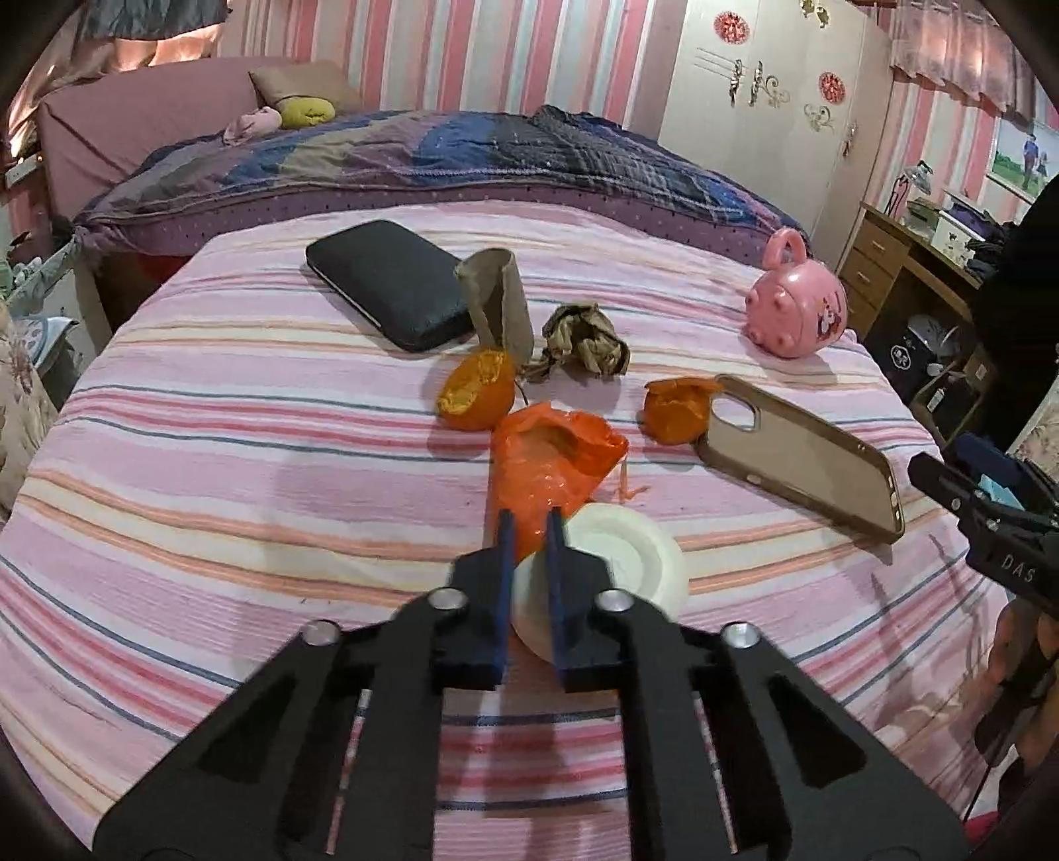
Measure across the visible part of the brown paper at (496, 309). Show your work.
True size: about 2.9 cm
Endpoints: (471, 318), (526, 300)
Apparent size = sqrt((526 - 471)^2 + (318 - 300)^2) = 58 px
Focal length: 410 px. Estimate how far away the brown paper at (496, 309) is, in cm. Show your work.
Depth = focal length * true size / apparent size = 410 * 2.9 / 58 = 20.5 cm
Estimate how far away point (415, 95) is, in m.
1.910
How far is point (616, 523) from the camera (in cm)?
13.2
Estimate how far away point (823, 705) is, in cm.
4.2
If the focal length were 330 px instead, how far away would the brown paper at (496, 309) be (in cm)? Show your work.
Depth = focal length * true size / apparent size = 330 * 2.9 / 58 = 16.5 cm
